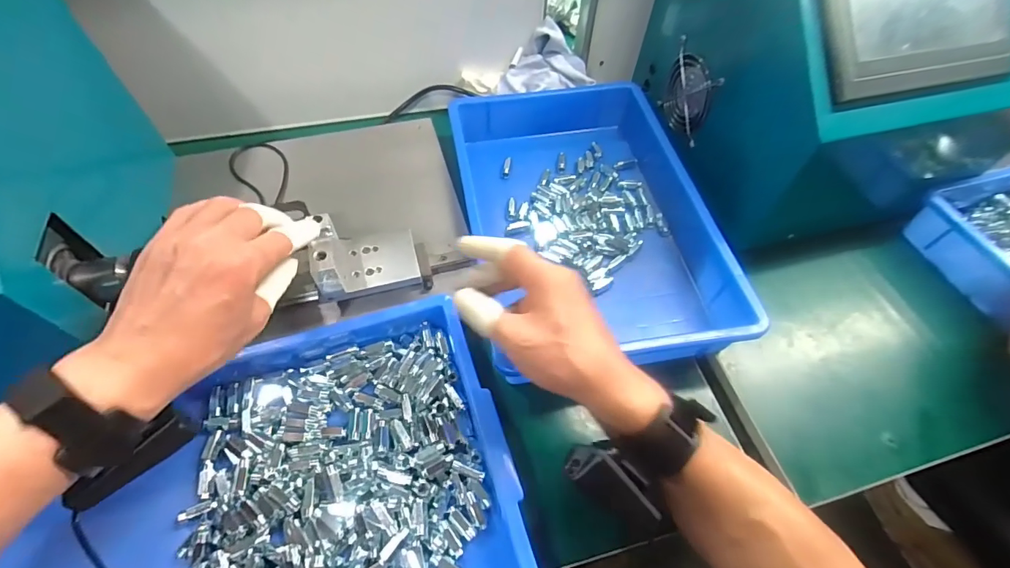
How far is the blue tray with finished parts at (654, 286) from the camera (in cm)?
49.5
